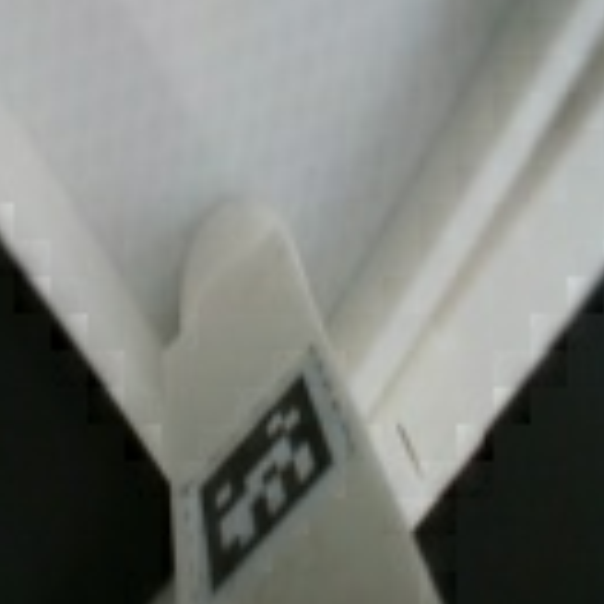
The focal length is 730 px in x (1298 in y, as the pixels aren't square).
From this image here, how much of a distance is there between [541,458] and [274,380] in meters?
0.123

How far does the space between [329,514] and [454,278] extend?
0.087 meters

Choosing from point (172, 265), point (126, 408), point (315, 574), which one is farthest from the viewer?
point (172, 265)

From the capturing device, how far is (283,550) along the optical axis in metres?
0.100

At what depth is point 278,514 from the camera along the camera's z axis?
10.6 centimetres

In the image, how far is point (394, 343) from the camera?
178 mm

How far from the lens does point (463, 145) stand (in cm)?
18.7

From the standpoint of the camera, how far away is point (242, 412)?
12.9 cm

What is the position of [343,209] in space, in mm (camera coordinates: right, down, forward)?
(11, -14, 196)

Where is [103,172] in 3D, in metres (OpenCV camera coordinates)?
(-0.050, -0.018, 0.183)

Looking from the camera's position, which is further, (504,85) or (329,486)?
(504,85)

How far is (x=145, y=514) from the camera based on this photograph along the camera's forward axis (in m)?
0.203

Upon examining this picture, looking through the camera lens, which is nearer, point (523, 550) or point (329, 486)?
point (329, 486)

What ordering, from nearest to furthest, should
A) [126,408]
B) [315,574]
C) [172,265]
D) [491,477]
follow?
[315,574]
[126,408]
[172,265]
[491,477]

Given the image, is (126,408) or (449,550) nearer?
(126,408)

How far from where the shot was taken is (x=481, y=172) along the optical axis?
176 mm

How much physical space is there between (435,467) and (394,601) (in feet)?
0.339

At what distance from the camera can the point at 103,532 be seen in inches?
7.95

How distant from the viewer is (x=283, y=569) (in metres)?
0.098

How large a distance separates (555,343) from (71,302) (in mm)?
138

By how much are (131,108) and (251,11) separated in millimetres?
33

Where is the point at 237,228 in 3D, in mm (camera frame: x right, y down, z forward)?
(-16, -10, 181)

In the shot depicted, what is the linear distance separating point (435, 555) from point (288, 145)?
0.086 meters
